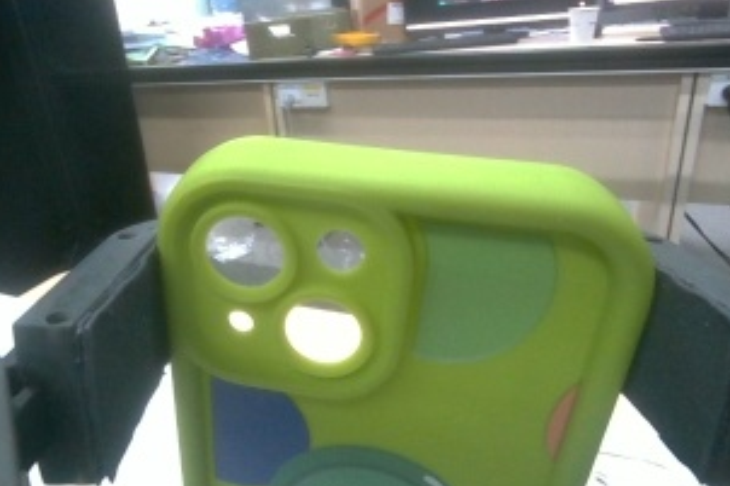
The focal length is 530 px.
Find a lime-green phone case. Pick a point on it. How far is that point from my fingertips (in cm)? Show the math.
Where the fingertips would meet: pixel (372, 251), depth ≈ 11.2 cm
Lime-green phone case: pixel (407, 291), depth ≈ 7.0 cm
Ahead = object depth - fingertip depth = 7.0 - 11.2 = -4.2 cm
Right of the fingertips ≈ 0.1 cm
Down from the fingertips ≈ 0.2 cm
Straight-line distance = √(ahead² + right² + down²) = √((-4.2)² + 0.1² + 0.2²) = 4.2 cm
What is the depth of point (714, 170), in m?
1.325
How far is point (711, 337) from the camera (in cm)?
6.4
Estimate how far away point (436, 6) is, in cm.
179.7
